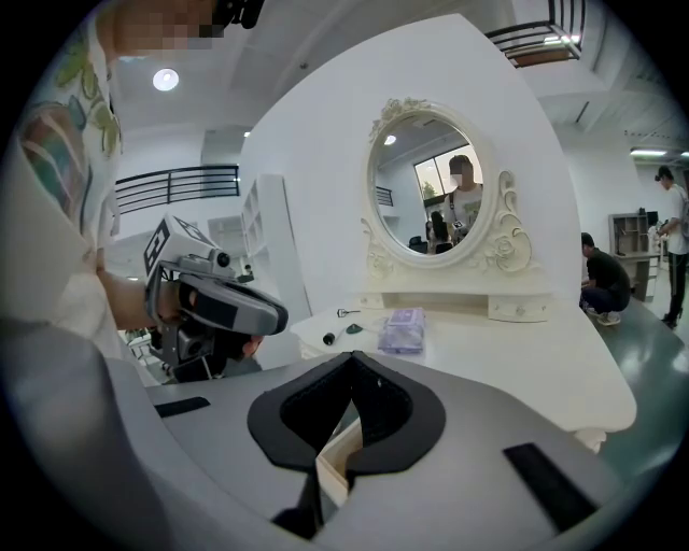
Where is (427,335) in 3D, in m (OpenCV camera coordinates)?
(0.208, 0.164, 0.400)

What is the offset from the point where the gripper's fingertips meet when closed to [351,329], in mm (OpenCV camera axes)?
(9, 131, 418)

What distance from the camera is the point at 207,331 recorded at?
141 millimetres

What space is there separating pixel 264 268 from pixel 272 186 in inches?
31.58

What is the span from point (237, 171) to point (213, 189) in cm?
71.0

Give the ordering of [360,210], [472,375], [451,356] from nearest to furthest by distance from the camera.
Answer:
[472,375], [451,356], [360,210]

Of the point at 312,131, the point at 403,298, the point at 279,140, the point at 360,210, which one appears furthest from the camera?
the point at 279,140

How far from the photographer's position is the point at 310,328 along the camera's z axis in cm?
62.7

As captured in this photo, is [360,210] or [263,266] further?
[263,266]

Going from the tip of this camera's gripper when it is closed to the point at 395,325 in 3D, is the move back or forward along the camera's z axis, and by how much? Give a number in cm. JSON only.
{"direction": "forward", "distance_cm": 26.1}

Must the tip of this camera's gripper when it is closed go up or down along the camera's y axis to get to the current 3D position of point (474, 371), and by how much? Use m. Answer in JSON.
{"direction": "down", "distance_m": 0.128}

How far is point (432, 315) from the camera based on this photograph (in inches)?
19.80

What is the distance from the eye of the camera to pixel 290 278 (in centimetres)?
136.3

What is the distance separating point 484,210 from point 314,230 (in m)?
0.98

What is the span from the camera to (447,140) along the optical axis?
1.421ft

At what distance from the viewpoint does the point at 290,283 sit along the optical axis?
4.458 ft

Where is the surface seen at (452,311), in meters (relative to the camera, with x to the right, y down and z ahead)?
(0.344, 0.125, 0.489)

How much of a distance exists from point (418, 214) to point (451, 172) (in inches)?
8.14

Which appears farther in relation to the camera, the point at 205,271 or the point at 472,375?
the point at 472,375

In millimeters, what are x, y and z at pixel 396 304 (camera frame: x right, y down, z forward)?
(200, 128, 686)

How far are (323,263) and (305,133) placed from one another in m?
1.03

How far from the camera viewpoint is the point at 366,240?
78.8 centimetres

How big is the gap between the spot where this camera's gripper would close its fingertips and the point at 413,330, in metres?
0.28

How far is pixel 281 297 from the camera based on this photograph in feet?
4.34

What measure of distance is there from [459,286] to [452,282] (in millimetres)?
98

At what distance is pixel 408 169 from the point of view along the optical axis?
0.58 metres

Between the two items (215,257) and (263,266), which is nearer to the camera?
(215,257)
